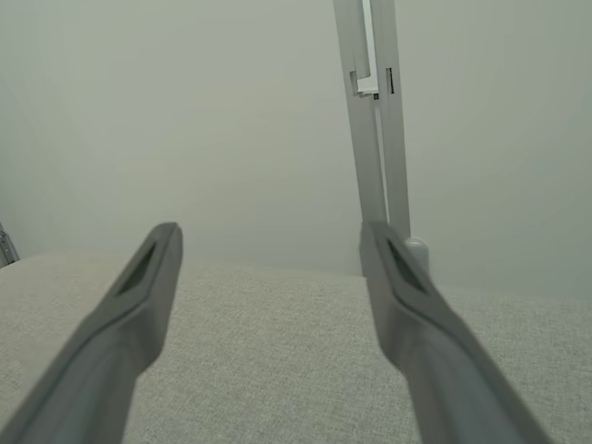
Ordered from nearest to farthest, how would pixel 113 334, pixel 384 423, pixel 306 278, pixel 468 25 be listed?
pixel 113 334, pixel 384 423, pixel 306 278, pixel 468 25

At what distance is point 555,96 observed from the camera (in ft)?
1.838

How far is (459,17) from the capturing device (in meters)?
0.559

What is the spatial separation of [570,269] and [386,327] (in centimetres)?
66.1

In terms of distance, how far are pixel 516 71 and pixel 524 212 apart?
0.625ft

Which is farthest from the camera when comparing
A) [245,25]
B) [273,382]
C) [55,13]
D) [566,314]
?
[55,13]

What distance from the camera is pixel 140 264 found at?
9.4 centimetres

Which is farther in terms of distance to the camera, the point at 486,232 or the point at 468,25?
the point at 486,232

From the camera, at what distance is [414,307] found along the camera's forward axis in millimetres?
86

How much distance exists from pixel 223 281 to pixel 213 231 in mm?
434

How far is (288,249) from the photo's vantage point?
0.824 meters

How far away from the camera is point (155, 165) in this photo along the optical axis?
0.857 m

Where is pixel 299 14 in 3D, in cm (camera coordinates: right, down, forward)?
(0.6, -29.8, 62.9)

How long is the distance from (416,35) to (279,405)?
49.6cm

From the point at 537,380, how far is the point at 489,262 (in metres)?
0.431

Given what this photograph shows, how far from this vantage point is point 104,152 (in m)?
0.893

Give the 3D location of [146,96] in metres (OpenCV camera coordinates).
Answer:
(-0.274, -0.230, 0.792)

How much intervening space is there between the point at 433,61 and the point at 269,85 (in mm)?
243

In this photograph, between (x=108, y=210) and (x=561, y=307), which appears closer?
(x=561, y=307)

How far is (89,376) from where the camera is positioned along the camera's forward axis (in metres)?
0.070

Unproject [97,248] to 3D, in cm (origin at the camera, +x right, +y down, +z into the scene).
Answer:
(-47.3, 6.5, 103.6)

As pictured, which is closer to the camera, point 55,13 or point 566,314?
point 566,314

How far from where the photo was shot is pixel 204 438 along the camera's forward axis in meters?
0.269
